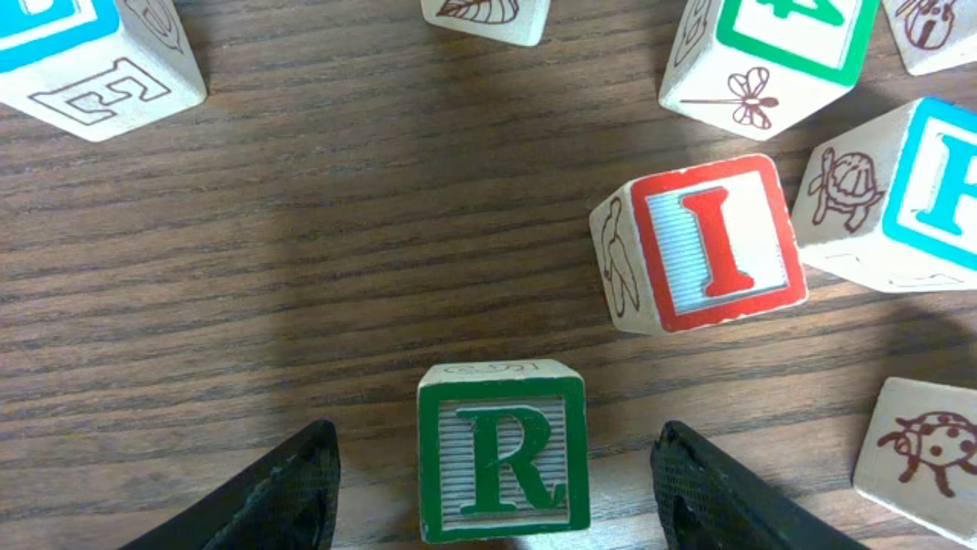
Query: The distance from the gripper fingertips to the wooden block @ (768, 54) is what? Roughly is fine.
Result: 0.09m
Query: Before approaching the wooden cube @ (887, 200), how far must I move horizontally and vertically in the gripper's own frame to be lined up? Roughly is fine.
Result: 0.08m to the right, 0.04m up
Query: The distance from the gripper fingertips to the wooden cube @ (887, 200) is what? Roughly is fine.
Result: 0.09m
